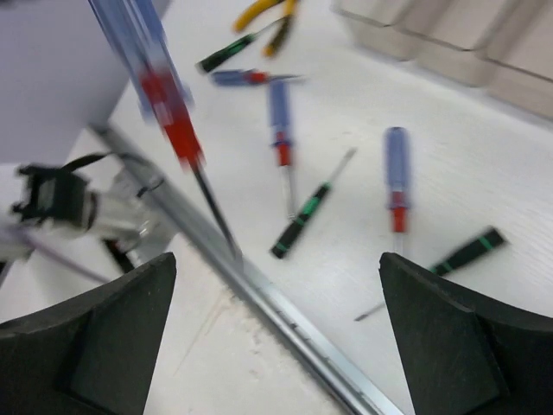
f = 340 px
Which of the screwdriver seen at (289,237) or the metal rail seen at (339,376) sits with a smaller gap to the image's lower border?
The metal rail
In the camera image, if the gripper moves a little to the right, is it moving toward or away from the metal rail seen at (339,376)?
Toward
